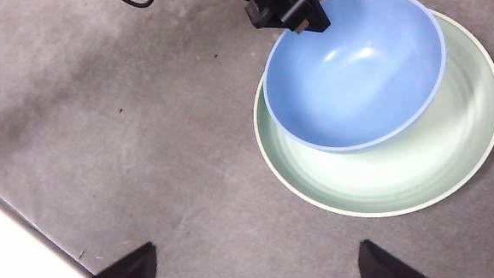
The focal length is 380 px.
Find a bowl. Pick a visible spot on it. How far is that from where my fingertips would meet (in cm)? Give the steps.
Where the fingertips would meet: pixel (260, 253), depth ≈ 12.3 cm
Bowl: pixel (353, 68), depth ≈ 34.9 cm
Ahead = object depth − fingertip depth = 34.9 − 12.3 = 22.6 cm
Right of the fingertips ≈ 8.6 cm
Down from the fingertips ≈ -11.3 cm
Distance = √(ahead² + right² + down²) = √(22.6² + 8.6² + (-11.3)²) = 26.7 cm
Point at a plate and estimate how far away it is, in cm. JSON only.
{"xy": [404, 184], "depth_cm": 31.6}
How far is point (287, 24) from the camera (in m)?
0.297
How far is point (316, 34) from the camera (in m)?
0.342
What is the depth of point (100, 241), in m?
0.381
